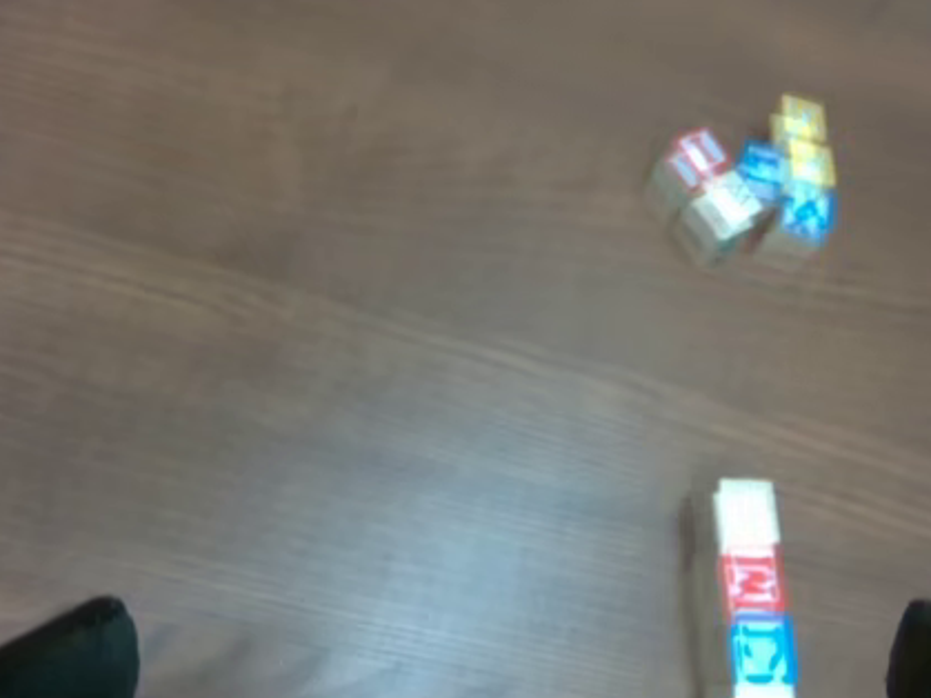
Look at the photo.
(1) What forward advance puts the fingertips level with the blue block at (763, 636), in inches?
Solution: 6.7 inches.
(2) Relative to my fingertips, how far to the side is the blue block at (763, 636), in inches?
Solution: Right: 4.6 inches.
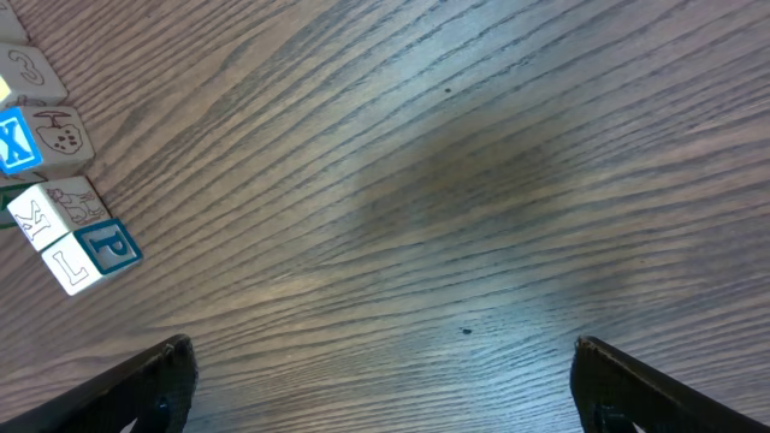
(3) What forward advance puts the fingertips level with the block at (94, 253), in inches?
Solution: 4.5 inches.
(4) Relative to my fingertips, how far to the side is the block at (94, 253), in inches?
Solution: Left: 6.3 inches.
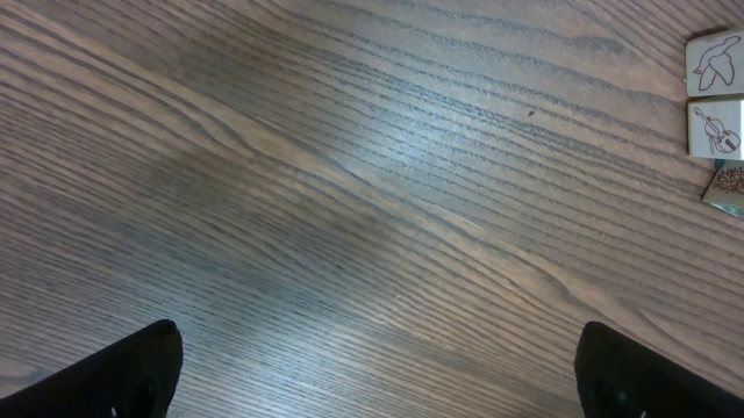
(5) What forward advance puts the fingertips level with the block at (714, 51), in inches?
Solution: 5.2 inches.
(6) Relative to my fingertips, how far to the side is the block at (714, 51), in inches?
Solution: Right: 6.7 inches.
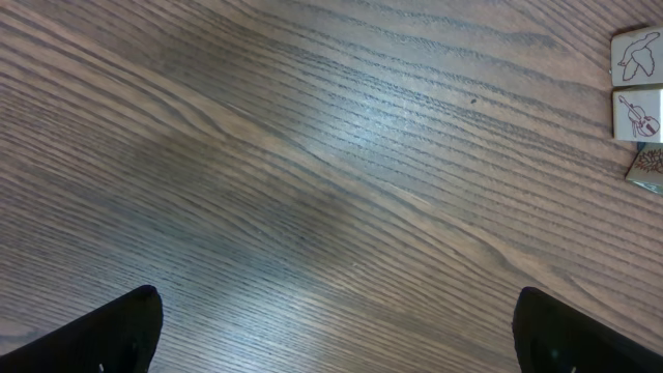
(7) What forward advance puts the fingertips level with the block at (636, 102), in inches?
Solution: 4.9 inches.
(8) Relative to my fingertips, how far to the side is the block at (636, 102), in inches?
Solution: Right: 7.0 inches.
